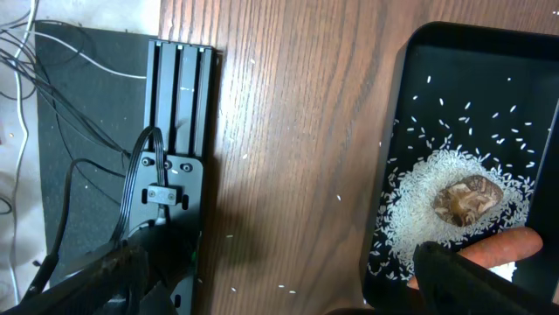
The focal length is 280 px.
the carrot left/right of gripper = right
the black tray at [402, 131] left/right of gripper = right
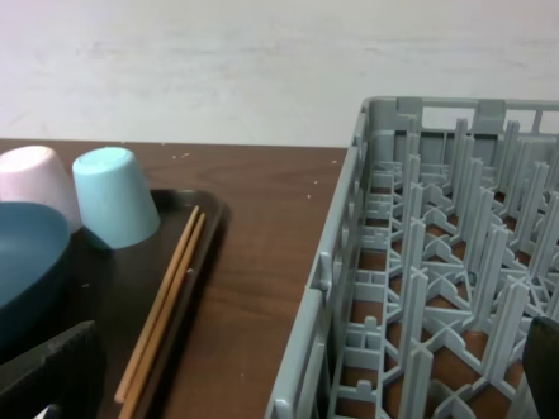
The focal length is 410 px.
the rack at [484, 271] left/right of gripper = right
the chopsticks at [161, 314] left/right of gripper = left
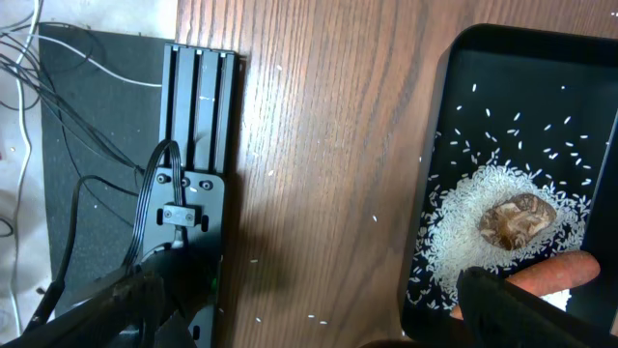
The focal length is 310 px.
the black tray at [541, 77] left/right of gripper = right
